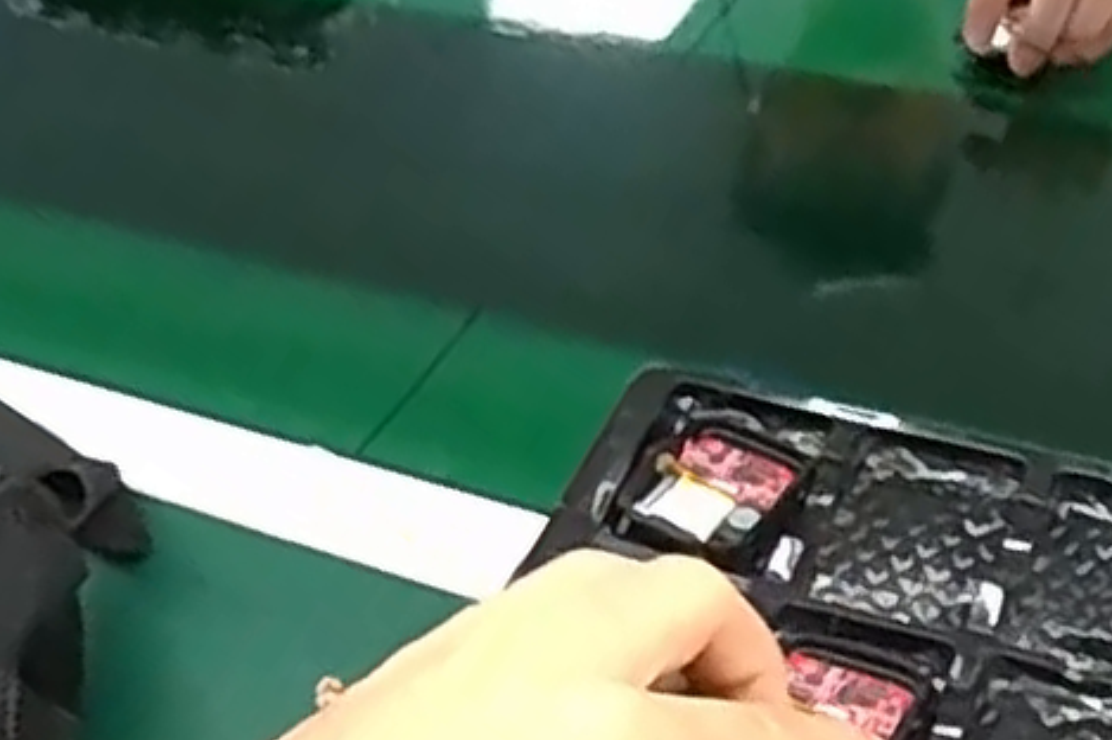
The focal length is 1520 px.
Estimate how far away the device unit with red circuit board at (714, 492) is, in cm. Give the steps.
Endpoints: (651, 458), (771, 520)
Physical size ~ 3.4 cm
Apparent size = sqrt((771 - 651)**2 + (520 - 458)**2) = 135 px
Distance from the camera = focal length * physical size / apparent size = 1520 * 3.4 / 135 = 38.3 cm
